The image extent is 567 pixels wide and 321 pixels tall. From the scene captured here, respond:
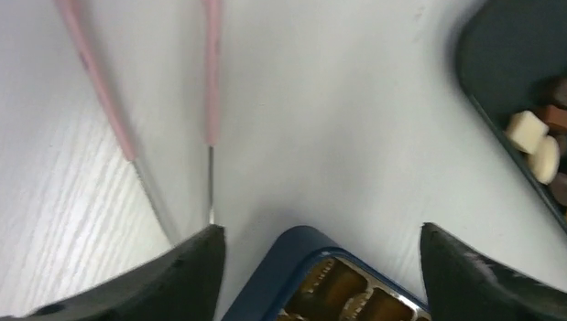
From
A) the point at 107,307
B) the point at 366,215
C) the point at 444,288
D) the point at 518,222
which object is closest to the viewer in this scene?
the point at 107,307

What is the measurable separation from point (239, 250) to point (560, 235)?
29.8 centimetres

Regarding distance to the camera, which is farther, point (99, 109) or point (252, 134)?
point (252, 134)

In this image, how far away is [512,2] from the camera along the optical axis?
0.30 metres

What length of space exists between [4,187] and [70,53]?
81 mm

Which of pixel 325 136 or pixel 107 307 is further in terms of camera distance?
pixel 325 136

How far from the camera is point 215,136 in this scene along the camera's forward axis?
255 mm

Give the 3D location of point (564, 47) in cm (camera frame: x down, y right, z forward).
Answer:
(-10.0, 24.5, 32.3)

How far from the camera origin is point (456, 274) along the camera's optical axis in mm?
99

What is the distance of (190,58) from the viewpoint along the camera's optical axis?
24.8 cm

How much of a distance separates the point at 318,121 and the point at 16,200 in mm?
181

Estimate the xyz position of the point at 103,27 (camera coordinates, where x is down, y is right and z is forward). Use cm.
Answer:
(-7.3, -9.9, 23.5)

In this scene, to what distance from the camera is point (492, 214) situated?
12.51 inches

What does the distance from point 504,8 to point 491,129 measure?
101 mm

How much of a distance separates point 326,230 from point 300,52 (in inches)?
4.84

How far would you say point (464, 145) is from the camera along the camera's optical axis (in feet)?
1.00

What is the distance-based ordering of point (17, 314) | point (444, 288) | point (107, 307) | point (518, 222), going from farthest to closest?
1. point (518, 222)
2. point (17, 314)
3. point (444, 288)
4. point (107, 307)

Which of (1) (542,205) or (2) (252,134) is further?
(1) (542,205)

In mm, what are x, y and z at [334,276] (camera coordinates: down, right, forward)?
(70, 31, 234)

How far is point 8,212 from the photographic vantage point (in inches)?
9.07

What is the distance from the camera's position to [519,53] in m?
0.31

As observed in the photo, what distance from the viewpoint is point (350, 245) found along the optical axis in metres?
0.29
